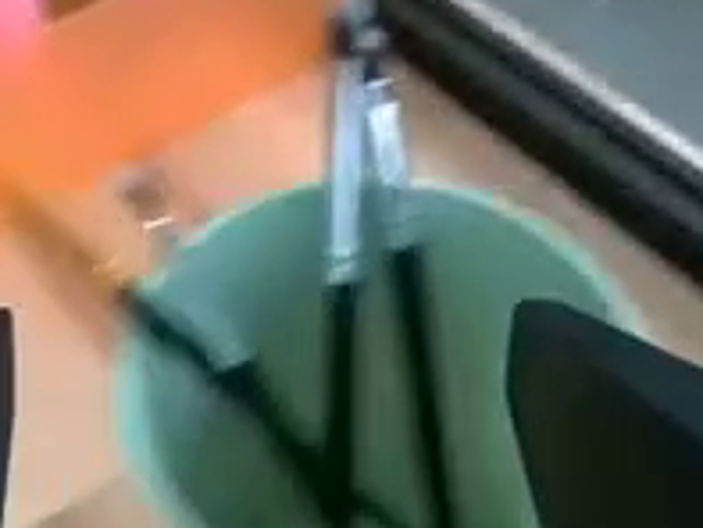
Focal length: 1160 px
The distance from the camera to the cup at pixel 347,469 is 21.9 centimeters.
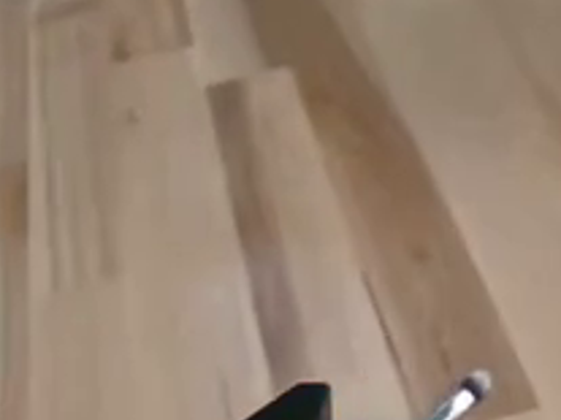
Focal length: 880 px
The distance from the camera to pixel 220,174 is 41.0 centimeters.
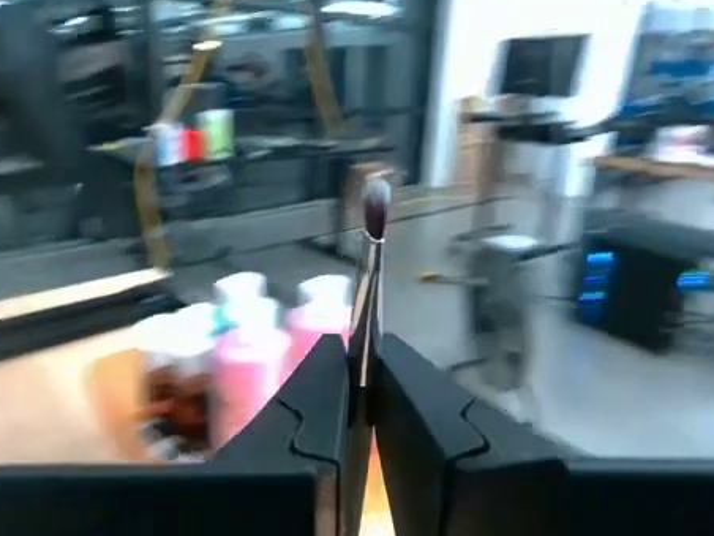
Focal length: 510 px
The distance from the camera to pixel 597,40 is 310.1 centimeters.
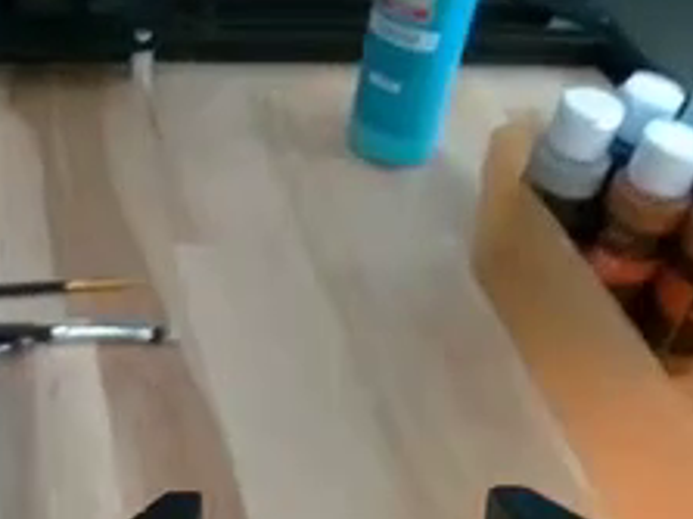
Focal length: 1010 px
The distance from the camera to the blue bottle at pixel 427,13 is 50.8 centimeters.
